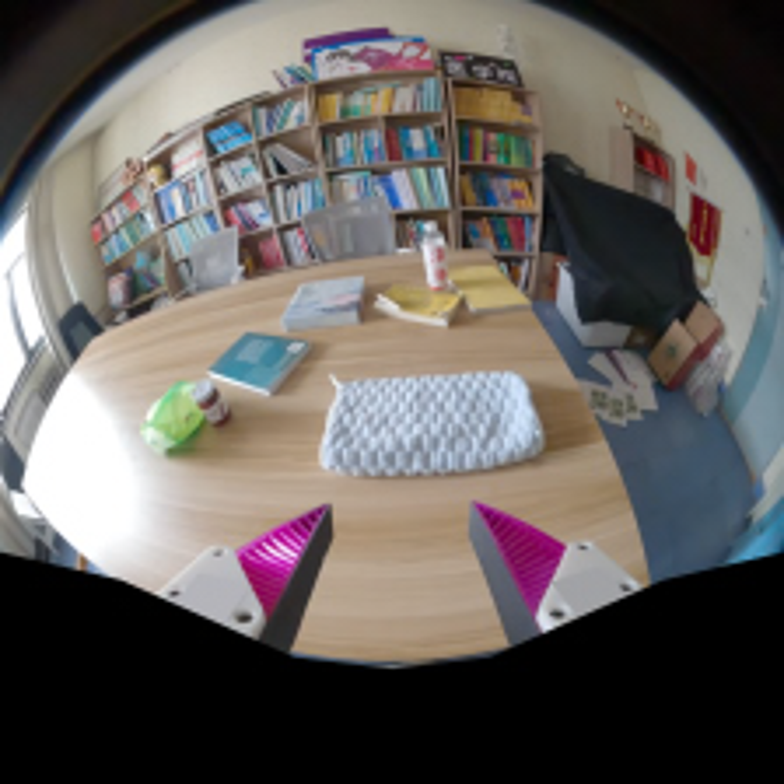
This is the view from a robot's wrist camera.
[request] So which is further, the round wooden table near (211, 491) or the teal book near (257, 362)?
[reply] the teal book
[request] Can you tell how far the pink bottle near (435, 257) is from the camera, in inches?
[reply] 29.8 inches
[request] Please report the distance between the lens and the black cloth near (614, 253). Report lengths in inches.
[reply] 53.7 inches
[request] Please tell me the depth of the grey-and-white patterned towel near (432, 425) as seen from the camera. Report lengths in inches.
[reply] 18.9 inches
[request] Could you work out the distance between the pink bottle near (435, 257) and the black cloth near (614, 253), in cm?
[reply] 148.4 centimeters
